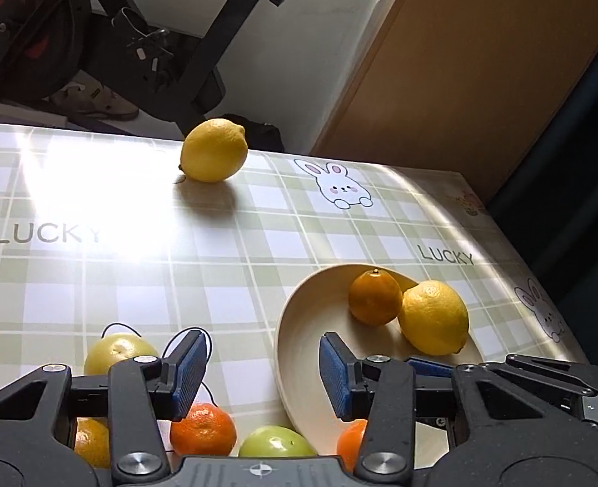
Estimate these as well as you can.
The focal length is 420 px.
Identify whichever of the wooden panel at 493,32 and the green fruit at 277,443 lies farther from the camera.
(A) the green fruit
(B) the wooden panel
B
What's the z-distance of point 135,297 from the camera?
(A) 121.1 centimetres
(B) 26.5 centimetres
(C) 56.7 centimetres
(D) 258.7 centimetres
B
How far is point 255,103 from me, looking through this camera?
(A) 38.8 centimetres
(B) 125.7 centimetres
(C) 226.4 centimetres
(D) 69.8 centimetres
B
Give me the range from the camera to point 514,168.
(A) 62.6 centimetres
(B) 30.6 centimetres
A
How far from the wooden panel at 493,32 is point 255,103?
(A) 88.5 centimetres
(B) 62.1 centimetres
A
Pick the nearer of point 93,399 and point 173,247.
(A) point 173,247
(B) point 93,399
B
